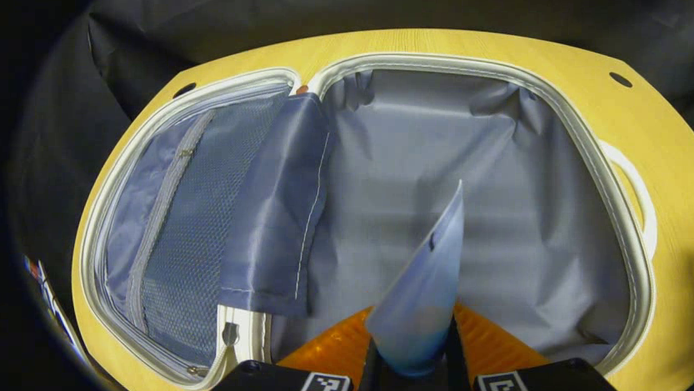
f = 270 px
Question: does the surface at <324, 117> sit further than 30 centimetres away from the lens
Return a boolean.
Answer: false

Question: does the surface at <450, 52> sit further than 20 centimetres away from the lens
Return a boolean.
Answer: true

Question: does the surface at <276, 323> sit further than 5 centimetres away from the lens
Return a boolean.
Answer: true

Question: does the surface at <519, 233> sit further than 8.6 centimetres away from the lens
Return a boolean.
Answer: true

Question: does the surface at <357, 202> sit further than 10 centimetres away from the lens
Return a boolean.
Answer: true

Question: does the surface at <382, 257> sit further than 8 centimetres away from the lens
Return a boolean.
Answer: true

